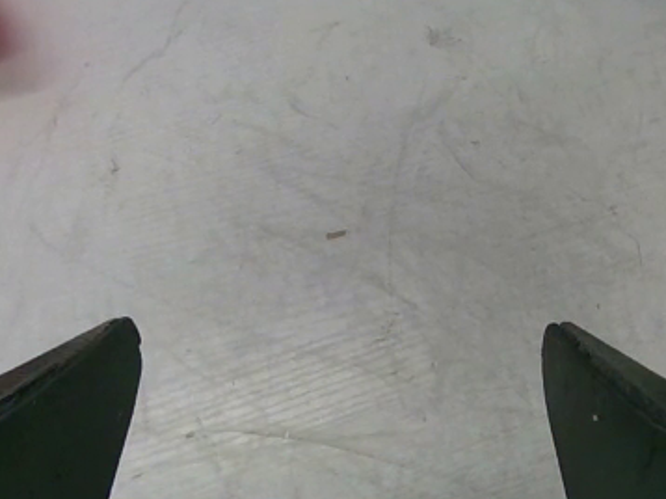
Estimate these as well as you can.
Relative to the camera, the spot at 317,248 sits at a depth of 15 inches.
A string stretched from the spot at 646,293 to the spot at 443,239 would measure 4 inches.
The picture puts the spot at 224,138 at a depth of 16 inches.
From where the picture was taken, the spot at 646,293 is about 14 inches away.
The distance separating the spot at 317,248 and the spot at 224,138 is roughly 3 inches.
The spot at 499,174 and the spot at 211,257 are 6 inches apart.
The camera sees the spot at 343,412 at a depth of 14 inches.
